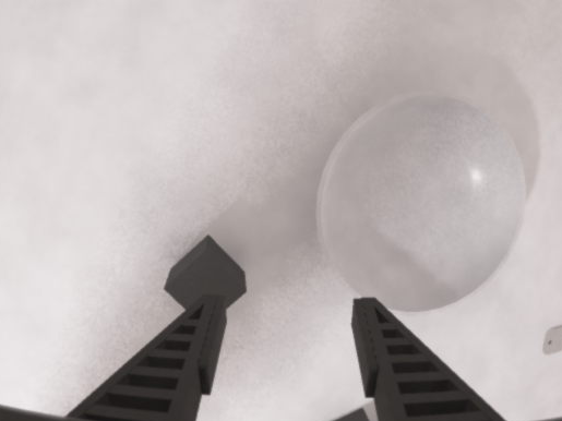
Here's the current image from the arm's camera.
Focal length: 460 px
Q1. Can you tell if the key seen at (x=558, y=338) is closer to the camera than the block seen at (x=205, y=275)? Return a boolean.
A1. false

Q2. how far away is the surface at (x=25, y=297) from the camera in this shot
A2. The camera is 286mm from the surface at (x=25, y=297).

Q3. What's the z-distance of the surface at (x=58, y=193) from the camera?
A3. That's 274mm.

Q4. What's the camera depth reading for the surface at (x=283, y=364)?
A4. About 317mm from the camera.

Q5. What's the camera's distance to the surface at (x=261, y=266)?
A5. 299mm from the camera.

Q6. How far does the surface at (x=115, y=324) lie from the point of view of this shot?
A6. Looks like 297mm.

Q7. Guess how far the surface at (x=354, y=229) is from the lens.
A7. Close to 292mm.

